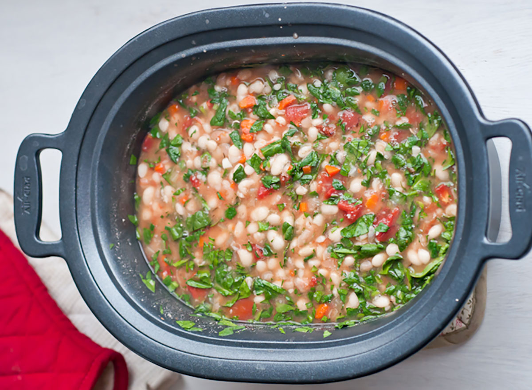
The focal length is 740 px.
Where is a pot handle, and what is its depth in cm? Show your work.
Position in the image: (33, 195)
Endpoints: (33, 256), (34, 133)
Span in pixels = sqrt((34 - 33)^2 + (256 - 133)^2) = 123 px
Physical span ≈ 9.7 cm
Distance from the camera = focal length * physical span / span in pixels = 740 * 9.7 / 123 = 58.4 cm
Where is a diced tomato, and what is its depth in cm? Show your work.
Position in the image: (388, 222)
Endpoints: (381, 241), (396, 207)
Span in pixels = sqrt((396 - 381)^2 + (241 - 207)^2) = 37 px
Physical span ≈ 3.0 cm
Distance from the camera = focal length * physical span / span in pixels = 740 * 3.0 / 37 = 60.0 cm
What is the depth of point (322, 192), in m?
0.615
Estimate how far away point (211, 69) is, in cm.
63.4
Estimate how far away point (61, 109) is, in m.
0.713
